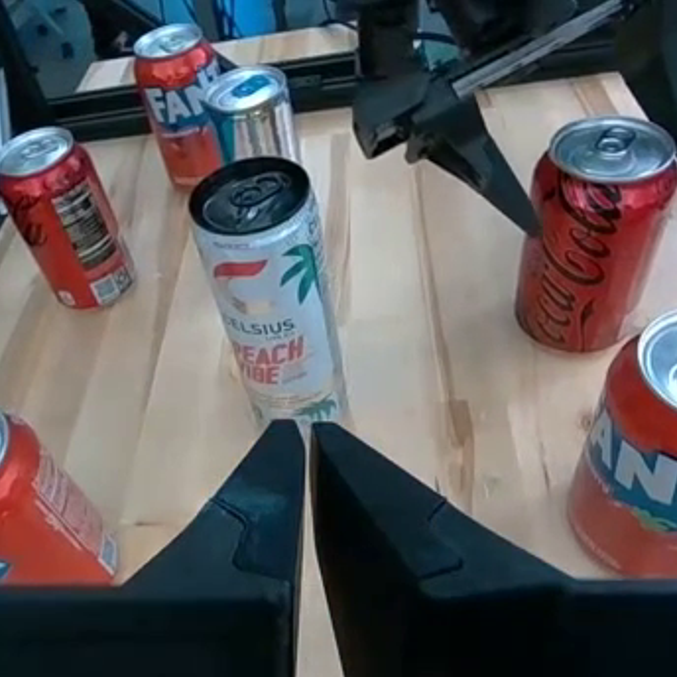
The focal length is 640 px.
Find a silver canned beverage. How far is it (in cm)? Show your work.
Position in the image: (252, 203)
Endpoints: (217, 302), (330, 283)
Size in pixels = sqrt((330 - 217)^2 + (302 - 283)^2) = 115 px
True size ≈ 5.4 cm
Depth = focal length * true size / size in pixels = 640 * 5.4 / 115 = 30.1 cm
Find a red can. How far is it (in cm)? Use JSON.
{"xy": [607, 170], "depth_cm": 29.4}
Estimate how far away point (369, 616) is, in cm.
7.1
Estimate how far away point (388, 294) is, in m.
0.438
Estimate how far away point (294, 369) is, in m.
0.327
